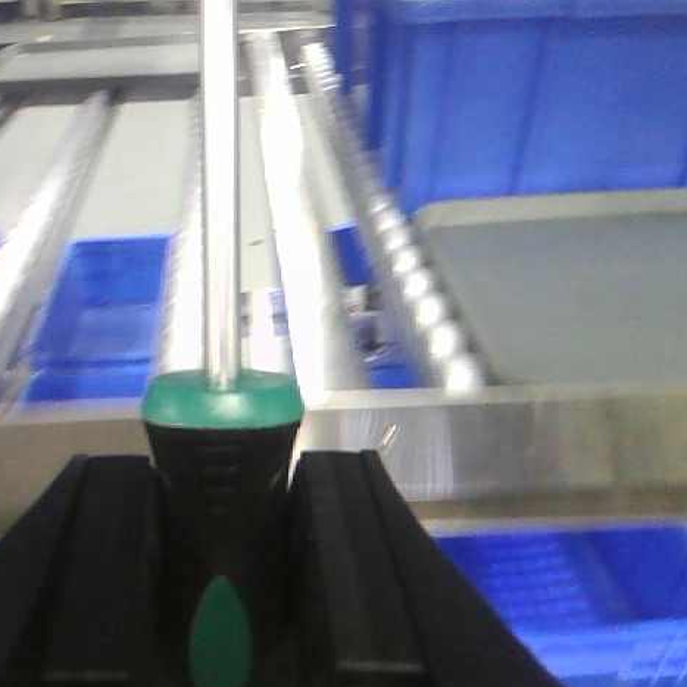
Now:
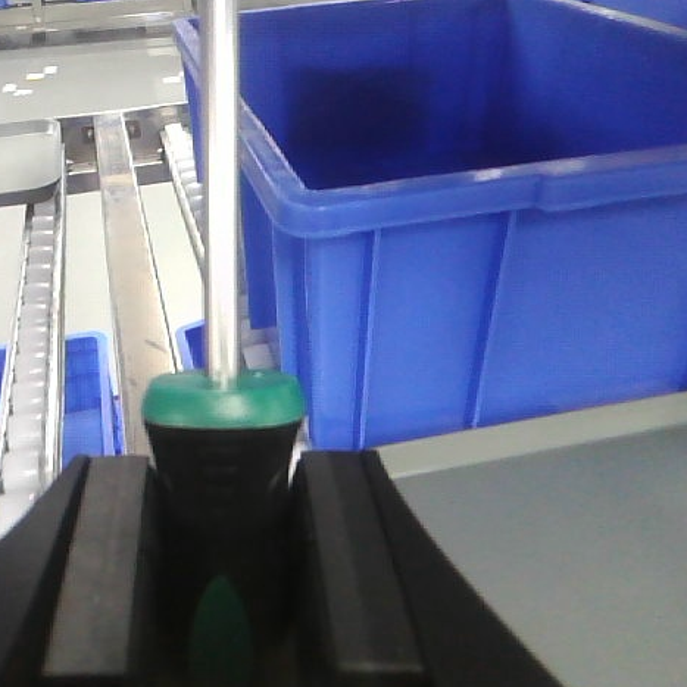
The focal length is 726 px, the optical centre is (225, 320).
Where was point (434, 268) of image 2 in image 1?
[499, 61]
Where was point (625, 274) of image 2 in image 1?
[638, 83]
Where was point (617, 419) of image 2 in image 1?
[627, 202]
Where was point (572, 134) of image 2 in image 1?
hidden
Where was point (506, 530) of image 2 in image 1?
[529, 246]
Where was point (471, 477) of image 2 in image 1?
[512, 225]
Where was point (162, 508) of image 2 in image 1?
on the gripper
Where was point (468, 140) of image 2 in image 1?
hidden
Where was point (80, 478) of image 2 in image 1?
on the gripper
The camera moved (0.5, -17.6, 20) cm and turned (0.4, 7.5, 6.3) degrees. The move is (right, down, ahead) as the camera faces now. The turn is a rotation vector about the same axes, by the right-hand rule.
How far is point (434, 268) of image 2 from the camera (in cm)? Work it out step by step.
In image 1: (499, 61)
Lens distortion: small
Corrected for the turn = (499, 61) rotated by (-0.4, -7.5, -6.3) degrees = (367, 54)
Parallax in y = 54 - 268 = -214 px
Pixels from centre = 54 - 320 = -266 px
Depth = (focal length · move down - pixels from centre · move ahead) / parallax = (726 · (-17.6) - (-266) · 20) / (-214) = (-12777.6 - (-5320)) / (-214) = -7457.6 / (-214) = 34.8 cm
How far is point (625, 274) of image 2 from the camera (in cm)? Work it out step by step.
In image 1: (638, 83)
Lens distortion: small
Corrected for the turn = (638, 83) rotated by (-0.4, -7.5, -6.3) degrees = (494, 66)
Parallax in y = 66 - 274 = -208 px
Pixels from centre = 66 - 320 = -254 px
Depth = (focal length · move down - pixels from centre · move ahead) / parallax = (726 · (-17.6) - (-254) · 20) / (-208) = (-12777.6 - (-5080)) / (-208) = -7697.6 / (-208) = 37.0 cm
